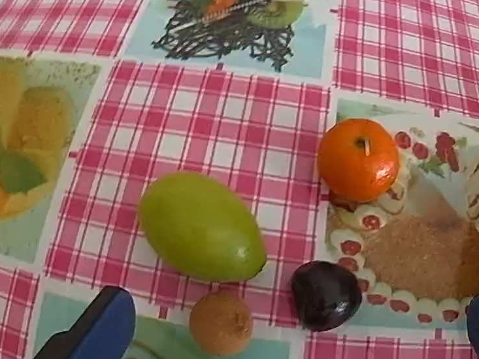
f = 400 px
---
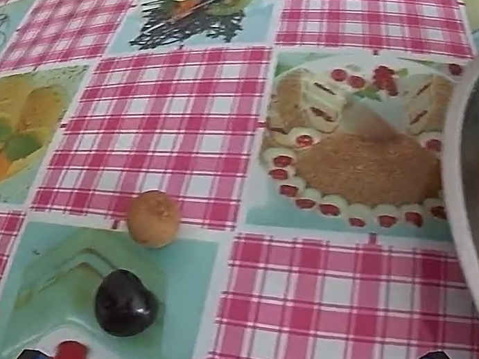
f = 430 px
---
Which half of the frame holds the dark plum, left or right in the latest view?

left

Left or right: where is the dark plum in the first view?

right

